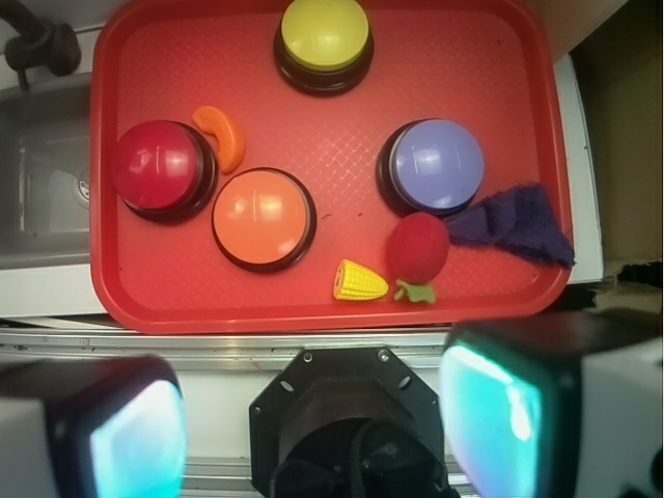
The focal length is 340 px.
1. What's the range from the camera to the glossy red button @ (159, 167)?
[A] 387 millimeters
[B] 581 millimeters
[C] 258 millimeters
C
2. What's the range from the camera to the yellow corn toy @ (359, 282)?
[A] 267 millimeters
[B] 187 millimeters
A
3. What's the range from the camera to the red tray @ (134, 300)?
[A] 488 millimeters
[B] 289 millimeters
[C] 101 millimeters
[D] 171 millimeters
B
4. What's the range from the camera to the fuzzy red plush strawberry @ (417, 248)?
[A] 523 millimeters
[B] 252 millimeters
B
